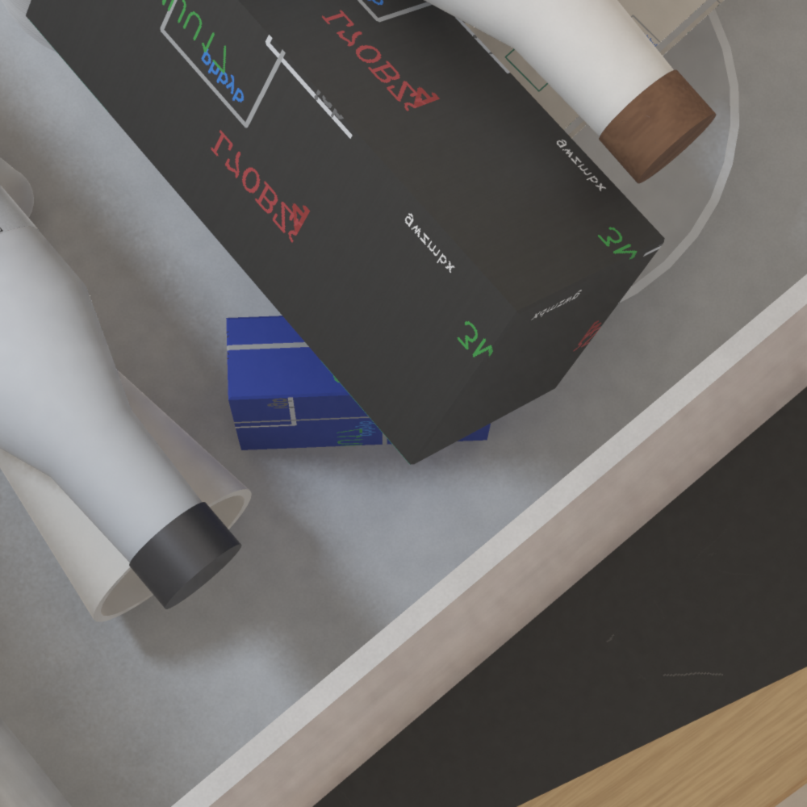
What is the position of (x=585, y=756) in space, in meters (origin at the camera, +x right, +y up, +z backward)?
(0.061, -0.118, -0.729)

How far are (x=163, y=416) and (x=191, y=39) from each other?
0.13 meters

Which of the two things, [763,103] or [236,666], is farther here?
[763,103]

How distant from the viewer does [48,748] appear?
72.4 cm

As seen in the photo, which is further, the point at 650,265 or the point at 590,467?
the point at 650,265

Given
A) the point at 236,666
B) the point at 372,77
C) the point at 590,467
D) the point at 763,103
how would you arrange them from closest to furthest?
1. the point at 590,467
2. the point at 372,77
3. the point at 236,666
4. the point at 763,103

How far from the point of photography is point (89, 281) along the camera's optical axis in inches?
30.12

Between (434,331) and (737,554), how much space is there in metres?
0.19

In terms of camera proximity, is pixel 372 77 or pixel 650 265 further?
pixel 650 265

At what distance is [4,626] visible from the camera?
2.409 feet

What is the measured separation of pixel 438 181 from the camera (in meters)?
0.61

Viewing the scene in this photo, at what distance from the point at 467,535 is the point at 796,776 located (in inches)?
5.37

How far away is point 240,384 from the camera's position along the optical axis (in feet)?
2.24

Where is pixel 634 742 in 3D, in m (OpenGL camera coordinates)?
(0.078, -0.114, -0.730)

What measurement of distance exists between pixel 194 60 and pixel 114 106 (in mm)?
44

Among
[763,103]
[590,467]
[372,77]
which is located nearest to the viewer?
[590,467]

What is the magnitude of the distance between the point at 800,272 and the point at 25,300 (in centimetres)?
28.2

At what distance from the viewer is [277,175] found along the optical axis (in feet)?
2.08

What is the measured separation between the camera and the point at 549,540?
0.56m

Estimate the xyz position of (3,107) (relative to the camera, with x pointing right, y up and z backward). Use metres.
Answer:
(-0.144, 0.106, -0.781)

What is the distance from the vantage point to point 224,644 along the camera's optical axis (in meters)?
0.73

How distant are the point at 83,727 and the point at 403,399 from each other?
18.0 centimetres

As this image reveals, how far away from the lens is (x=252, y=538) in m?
0.74
